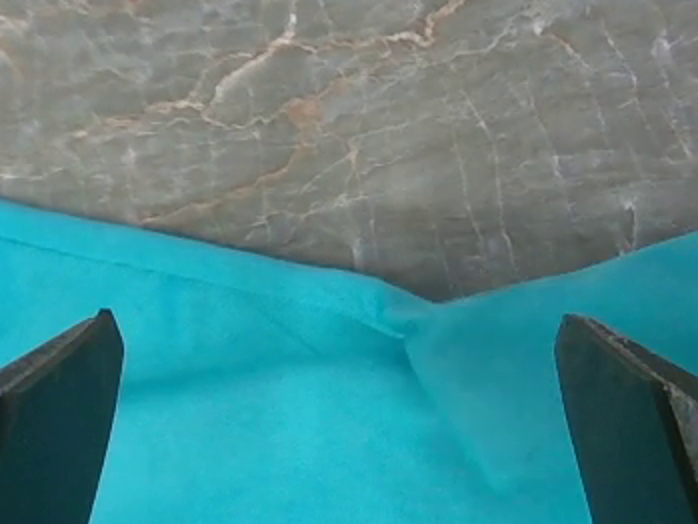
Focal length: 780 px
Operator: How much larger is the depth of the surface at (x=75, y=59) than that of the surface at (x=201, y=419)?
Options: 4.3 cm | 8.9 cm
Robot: 4.3 cm
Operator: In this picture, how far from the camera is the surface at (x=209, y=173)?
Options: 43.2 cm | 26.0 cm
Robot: 26.0 cm
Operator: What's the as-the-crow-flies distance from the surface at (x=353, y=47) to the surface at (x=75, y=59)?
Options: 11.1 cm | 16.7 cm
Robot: 11.1 cm
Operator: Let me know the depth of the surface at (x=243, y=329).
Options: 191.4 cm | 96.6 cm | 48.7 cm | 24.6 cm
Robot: 24.6 cm
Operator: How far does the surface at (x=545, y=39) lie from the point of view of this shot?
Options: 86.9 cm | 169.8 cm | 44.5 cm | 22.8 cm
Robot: 22.8 cm
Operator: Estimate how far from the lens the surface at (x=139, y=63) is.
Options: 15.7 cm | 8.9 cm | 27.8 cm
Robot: 27.8 cm
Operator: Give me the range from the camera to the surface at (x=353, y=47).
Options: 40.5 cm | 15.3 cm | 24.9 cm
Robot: 24.9 cm
